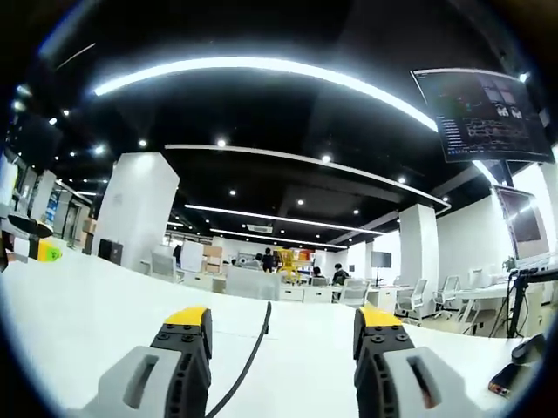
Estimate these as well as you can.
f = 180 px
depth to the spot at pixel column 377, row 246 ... 549.5 centimetres
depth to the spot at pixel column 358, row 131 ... 237.2 centimetres
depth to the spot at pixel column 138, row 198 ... 222.8 centimetres
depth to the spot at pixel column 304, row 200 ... 464.3 centimetres
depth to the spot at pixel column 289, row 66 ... 117.7 centimetres
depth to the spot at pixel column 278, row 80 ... 178.8 centimetres
